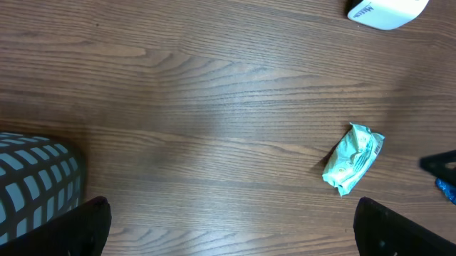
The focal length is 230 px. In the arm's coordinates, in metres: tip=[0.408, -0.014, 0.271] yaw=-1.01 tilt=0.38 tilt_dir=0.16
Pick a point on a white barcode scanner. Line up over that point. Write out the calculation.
White barcode scanner: pixel (383, 14)
Where the gripper would land: (202, 131)
Offset right in the picture: about 0.267 m
Offset up in the picture: about 0.179 m
Picture right, in the arm's axes = (cos(yaw), sin(yaw)) = (cos(-1.01), sin(-1.01)) = (0.532, -0.847)
Picture up, in the arm's axes = (-sin(yaw), cos(yaw)) = (0.847, 0.532)
Move = offset right * picture right + offset up * picture up = 0.267 * (0.532, -0.847) + 0.179 * (0.847, 0.532) = (0.294, -0.131) m
Target = tip + move = (0.408, -0.014) + (0.294, -0.131) = (0.702, -0.145) m
Distance to move = sqrt(0.294^2 + (-0.131)^2) = 0.322 m
Already lined up (within 0.02 m)? 0.322 >= 0.02, so no
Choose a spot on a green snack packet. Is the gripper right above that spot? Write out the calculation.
Green snack packet: pixel (357, 151)
Where the gripper would land: (202, 131)
Offset right in the picture: about 0.254 m
Offset up in the picture: about -0.033 m
Picture right, in the arm's axes = (cos(yaw), sin(yaw)) = (cos(-1.01), sin(-1.01)) = (0.532, -0.847)
Picture up, in the arm's axes = (-sin(yaw), cos(yaw)) = (0.847, 0.532)
Move = offset right * picture right + offset up * picture up = 0.254 * (0.532, -0.847) + (-0.033) * (0.847, 0.532) = (0.107, -0.233) m
Target = tip + move = (0.408, -0.014) + (0.107, -0.233) = (0.515, -0.247) m
Distance to move = sqrt(0.107^2 + (-0.233)^2) = 0.256 m
Lined up (within 0.02 m)? 0.256 >= 0.02, so no
